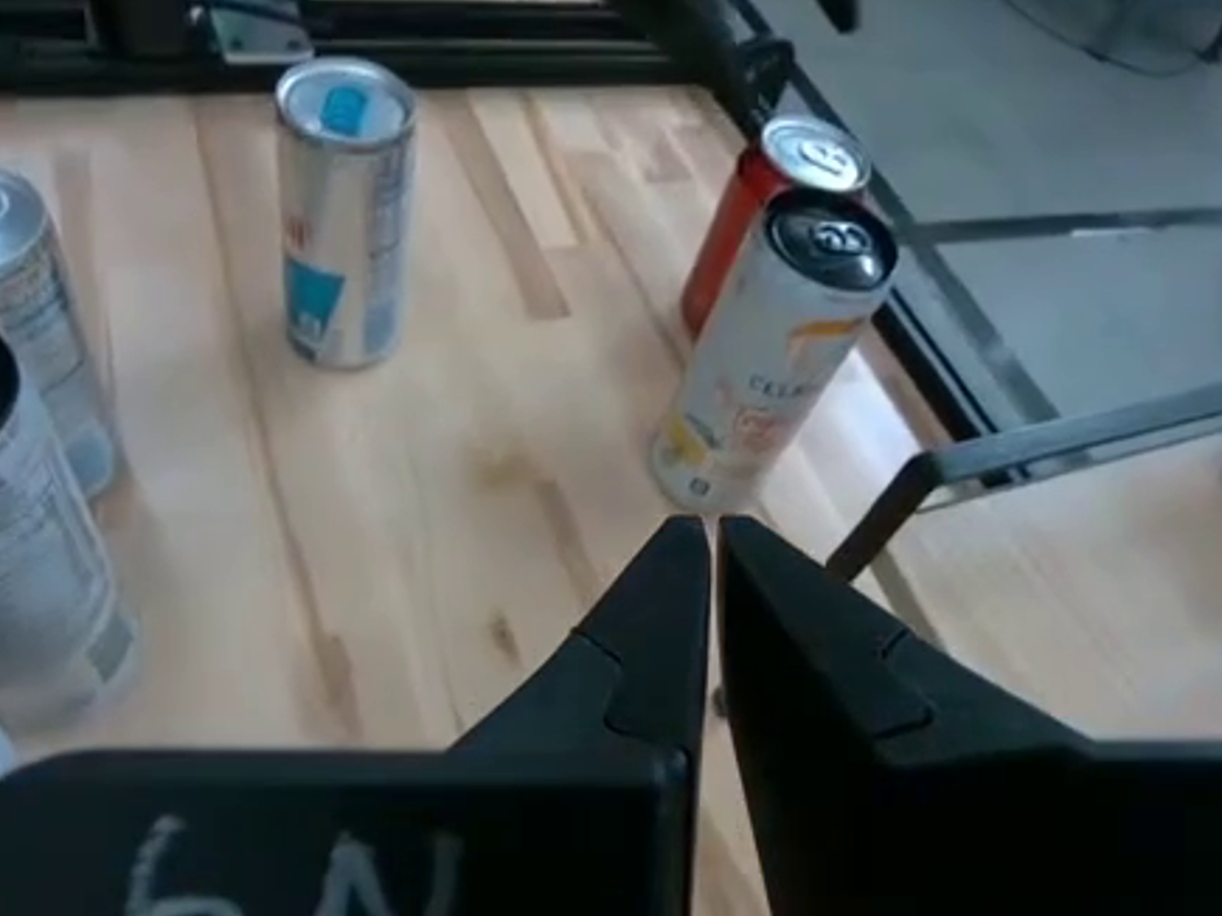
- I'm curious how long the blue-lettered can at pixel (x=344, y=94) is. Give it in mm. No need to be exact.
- 137 mm
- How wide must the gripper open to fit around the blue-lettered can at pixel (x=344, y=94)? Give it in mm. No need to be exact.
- 50 mm
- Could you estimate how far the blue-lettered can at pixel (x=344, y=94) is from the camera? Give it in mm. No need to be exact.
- 351 mm
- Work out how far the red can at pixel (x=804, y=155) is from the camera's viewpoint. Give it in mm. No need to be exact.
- 426 mm
